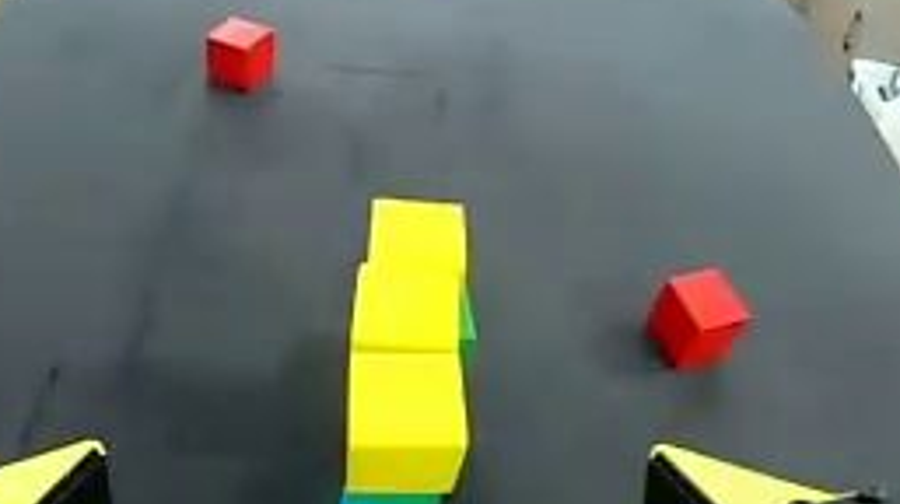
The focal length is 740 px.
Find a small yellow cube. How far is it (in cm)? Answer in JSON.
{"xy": [404, 302], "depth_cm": 21.4}
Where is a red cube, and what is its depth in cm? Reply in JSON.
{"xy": [702, 313], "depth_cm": 29.1}
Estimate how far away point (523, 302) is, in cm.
33.1
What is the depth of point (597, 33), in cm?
52.5
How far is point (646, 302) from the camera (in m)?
0.335
